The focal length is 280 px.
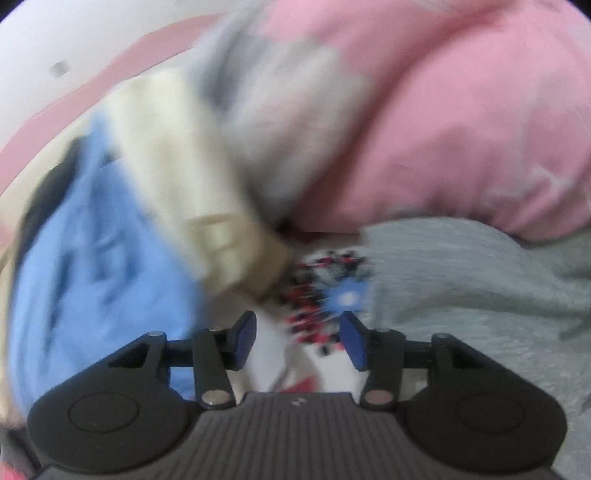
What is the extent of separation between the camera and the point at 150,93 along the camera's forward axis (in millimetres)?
167

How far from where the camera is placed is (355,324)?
4.31 inches

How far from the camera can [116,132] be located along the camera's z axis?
16.1cm

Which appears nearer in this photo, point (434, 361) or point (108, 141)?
point (434, 361)

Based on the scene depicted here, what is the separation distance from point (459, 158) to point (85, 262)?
252 millimetres

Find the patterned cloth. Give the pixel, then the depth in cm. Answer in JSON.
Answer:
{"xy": [325, 288], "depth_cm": 20.9}

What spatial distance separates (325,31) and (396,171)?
0.11m

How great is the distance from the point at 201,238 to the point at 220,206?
23 mm

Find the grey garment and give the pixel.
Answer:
(461, 302)

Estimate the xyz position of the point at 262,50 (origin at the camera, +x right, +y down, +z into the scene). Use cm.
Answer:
(-2.5, -14.0, 15.5)

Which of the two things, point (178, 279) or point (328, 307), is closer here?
point (178, 279)

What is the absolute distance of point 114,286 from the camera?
0.15 metres

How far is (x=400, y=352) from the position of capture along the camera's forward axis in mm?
79

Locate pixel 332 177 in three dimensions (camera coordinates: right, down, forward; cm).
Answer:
(2.7, -5.7, 20.8)

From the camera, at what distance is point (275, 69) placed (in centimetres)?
15.6

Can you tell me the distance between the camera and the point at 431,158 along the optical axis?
0.15 metres

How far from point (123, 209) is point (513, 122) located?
0.24m

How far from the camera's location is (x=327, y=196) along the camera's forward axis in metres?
0.22

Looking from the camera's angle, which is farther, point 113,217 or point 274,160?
point 274,160
